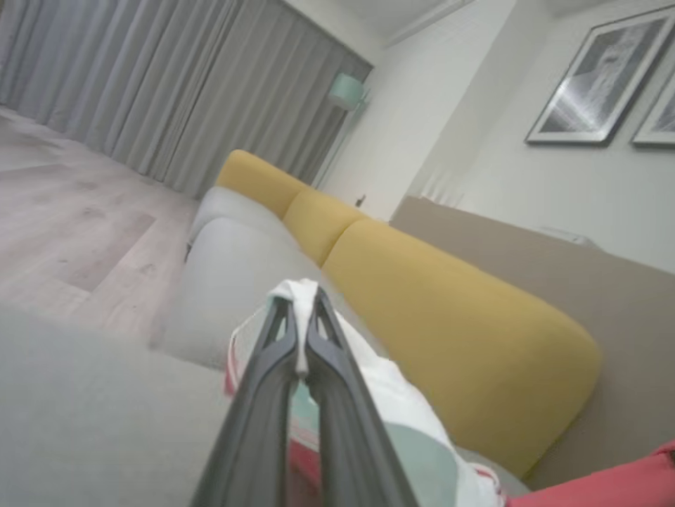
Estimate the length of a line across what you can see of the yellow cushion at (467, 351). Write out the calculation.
True size ~ 111.3 cm
Edge pixels: (324, 263), (573, 417)
Apparent size = sqrt((573 - 324)**2 + (417 - 263)**2) = 293 px
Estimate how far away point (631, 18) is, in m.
1.429
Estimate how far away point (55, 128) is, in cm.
312.5
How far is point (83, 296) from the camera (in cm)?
109.1
